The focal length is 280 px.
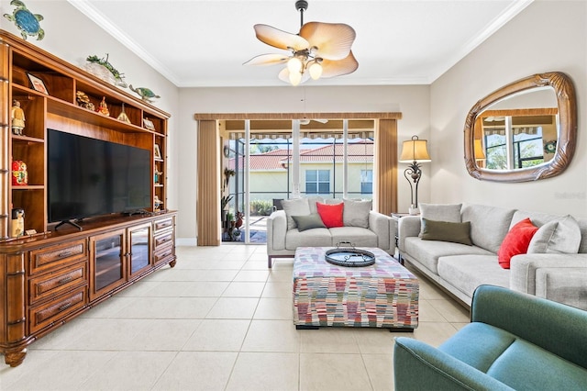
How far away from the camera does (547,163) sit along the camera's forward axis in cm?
252

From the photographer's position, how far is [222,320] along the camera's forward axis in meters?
2.26

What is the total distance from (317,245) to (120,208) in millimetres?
2300

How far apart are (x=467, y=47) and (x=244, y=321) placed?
4.22 metres

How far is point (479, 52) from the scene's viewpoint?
349 cm

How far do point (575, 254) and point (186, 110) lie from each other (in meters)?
5.25

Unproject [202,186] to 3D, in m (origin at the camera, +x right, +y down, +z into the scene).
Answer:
(-1.62, -0.15, 4.94)

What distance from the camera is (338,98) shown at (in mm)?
4801

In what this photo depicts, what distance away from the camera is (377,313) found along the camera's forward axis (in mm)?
2055

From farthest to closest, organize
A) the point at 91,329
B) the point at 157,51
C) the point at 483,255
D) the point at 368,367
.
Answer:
the point at 157,51 → the point at 483,255 → the point at 91,329 → the point at 368,367

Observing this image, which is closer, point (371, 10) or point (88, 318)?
point (88, 318)

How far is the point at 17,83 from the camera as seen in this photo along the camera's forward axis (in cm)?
209

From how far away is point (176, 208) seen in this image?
16.0 feet

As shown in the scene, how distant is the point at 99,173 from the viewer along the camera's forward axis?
263 centimetres

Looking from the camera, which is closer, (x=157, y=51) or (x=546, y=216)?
(x=546, y=216)

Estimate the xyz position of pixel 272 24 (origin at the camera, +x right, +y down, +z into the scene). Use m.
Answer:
(-0.24, -1.96, 3.18)

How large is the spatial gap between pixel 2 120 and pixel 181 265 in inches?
99.3

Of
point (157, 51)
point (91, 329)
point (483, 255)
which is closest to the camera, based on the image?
point (91, 329)

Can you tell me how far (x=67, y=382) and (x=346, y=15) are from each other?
3795mm

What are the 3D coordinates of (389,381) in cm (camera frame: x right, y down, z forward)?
(53, 103, 155)

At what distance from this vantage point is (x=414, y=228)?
3.47 metres

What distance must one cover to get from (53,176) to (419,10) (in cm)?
374

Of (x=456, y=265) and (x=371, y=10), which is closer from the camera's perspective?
(x=456, y=265)
